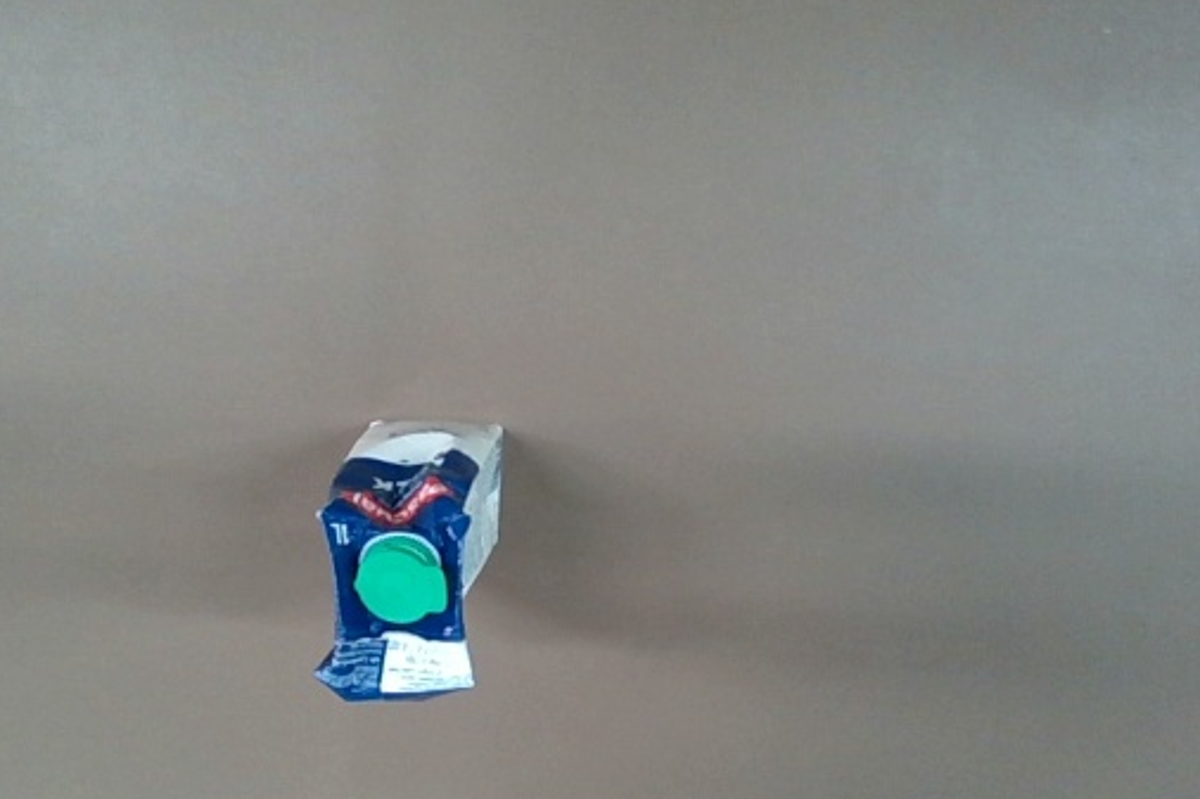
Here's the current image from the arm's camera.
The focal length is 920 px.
Query: Ignore everything else; how wide is the green cap at pixel (399, 579)?
Result: The span of the green cap at pixel (399, 579) from edge to edge is 0.035 m.
